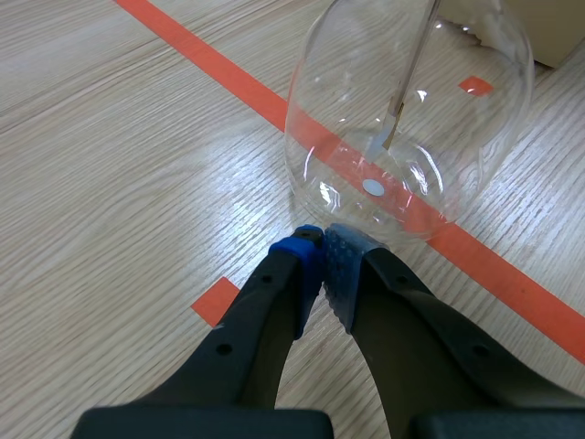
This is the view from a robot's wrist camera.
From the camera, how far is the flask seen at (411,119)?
0.220 m.

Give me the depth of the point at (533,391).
0.068 m.

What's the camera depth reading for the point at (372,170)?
0.198 m.

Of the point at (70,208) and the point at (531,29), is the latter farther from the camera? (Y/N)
Y.

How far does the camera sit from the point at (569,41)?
0.230 m.

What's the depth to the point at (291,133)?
0.211 m.

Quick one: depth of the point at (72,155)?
0.201 m.

